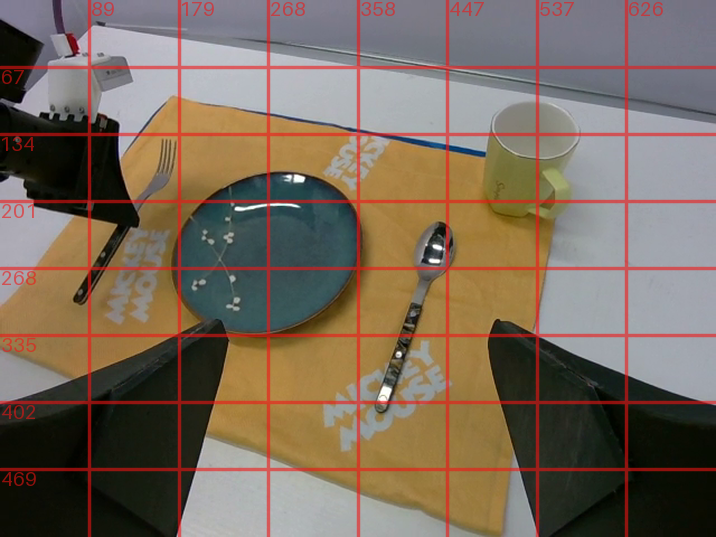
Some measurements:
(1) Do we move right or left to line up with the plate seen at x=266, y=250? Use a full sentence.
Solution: Relative to my fingers, the plate seen at x=266, y=250 is on my left.
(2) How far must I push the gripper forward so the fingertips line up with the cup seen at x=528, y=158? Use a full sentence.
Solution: The remaining forward travel before the fingers are even with the cup seen at x=528, y=158 is 26.4 cm.
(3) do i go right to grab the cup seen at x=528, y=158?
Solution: Yep
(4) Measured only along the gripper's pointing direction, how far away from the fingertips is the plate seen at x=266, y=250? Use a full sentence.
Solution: Measured along the approach axis, the fingertips are short of the plate seen at x=266, y=250 by 26.4 cm.
